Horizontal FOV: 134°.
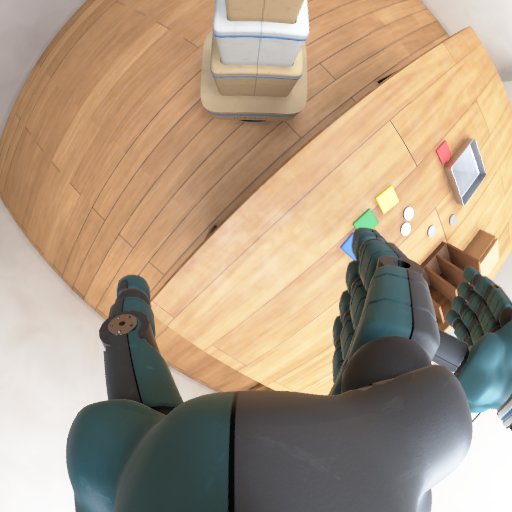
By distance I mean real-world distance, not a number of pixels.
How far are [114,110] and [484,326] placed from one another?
1713mm

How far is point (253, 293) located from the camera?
1.767ft

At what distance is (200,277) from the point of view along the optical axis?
0.515 metres

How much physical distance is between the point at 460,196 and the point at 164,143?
1361 mm

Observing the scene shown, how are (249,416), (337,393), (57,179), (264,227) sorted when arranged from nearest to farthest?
(249,416) → (337,393) → (264,227) → (57,179)

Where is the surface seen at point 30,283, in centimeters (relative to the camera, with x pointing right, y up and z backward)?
(-175.9, -21.5, -104.3)

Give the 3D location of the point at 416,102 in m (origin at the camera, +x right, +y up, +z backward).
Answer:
(0.411, 0.393, -0.353)

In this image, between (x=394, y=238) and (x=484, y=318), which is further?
(x=394, y=238)

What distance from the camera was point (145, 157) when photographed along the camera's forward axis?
3.525 feet

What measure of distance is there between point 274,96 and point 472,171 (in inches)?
34.12

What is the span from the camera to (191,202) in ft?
3.935

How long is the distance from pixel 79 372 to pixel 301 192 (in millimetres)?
1723

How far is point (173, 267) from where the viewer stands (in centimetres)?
135.3

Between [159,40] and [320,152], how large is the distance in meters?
1.355

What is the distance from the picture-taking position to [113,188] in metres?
1.126

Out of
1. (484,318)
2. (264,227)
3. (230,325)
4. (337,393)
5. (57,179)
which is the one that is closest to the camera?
(337,393)

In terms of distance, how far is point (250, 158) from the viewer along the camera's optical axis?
1.120 m

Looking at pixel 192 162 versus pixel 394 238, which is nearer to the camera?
pixel 394 238

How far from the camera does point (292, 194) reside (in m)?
0.448

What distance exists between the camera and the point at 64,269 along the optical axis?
4.332 feet

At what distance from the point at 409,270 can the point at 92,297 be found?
198.3 centimetres

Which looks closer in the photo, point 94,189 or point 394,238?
point 394,238

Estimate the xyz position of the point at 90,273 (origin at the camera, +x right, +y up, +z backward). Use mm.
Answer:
(-1274, -135, -1344)
